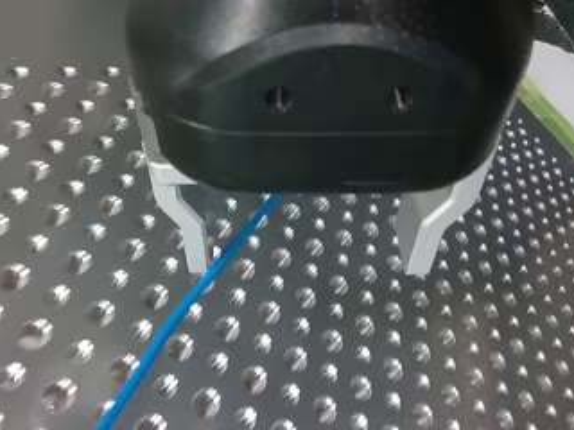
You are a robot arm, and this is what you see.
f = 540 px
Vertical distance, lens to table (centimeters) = 16.1
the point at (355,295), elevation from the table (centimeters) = 0.0
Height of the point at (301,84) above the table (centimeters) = 12.3
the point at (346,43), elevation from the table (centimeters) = 13.1
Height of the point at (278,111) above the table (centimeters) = 11.8
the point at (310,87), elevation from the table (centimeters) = 12.3
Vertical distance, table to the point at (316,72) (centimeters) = 12.6
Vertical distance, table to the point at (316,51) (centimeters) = 12.8
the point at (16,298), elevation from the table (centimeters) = 0.0
